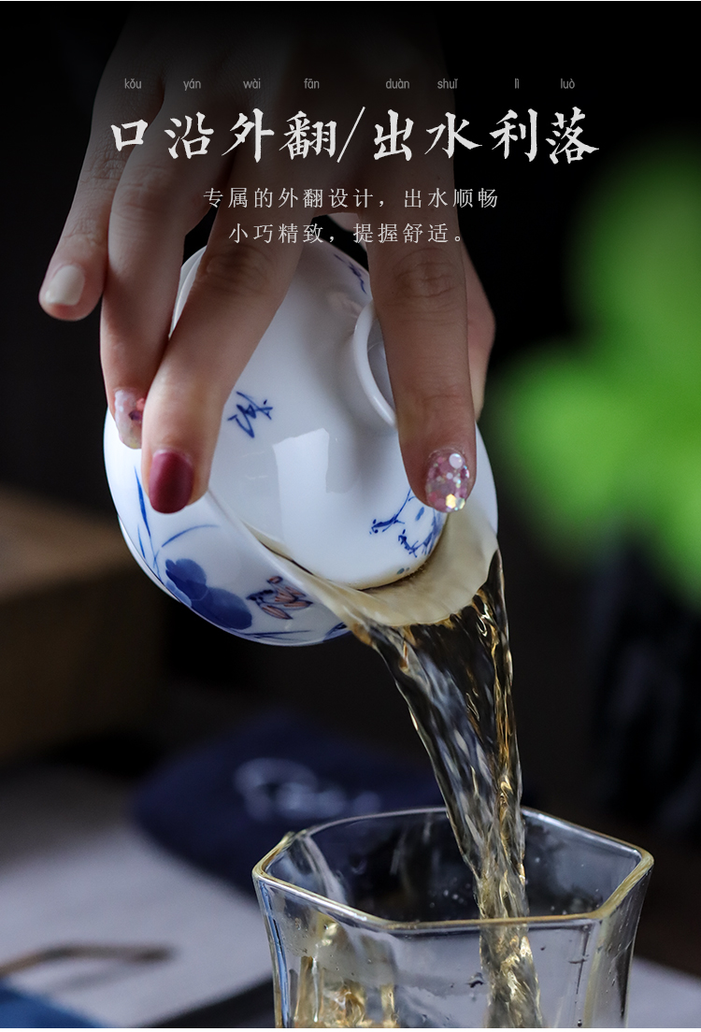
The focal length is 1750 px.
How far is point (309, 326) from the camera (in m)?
0.398
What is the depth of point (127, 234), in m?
0.385
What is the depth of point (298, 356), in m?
0.394
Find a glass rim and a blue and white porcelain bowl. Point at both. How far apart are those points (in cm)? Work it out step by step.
Glass rim: at (465, 921), depth ≈ 33.9 cm
Blue and white porcelain bowl: at (293, 470), depth ≈ 39.0 cm
Difference in the image plane ≈ 9.5 cm
Depth difference = 39.0 - 33.9 = 5.1 cm
Straight-line distance = √(difference in the image plane² + depth difference²) = √(9.5² + 5.1²) = 10.8 cm
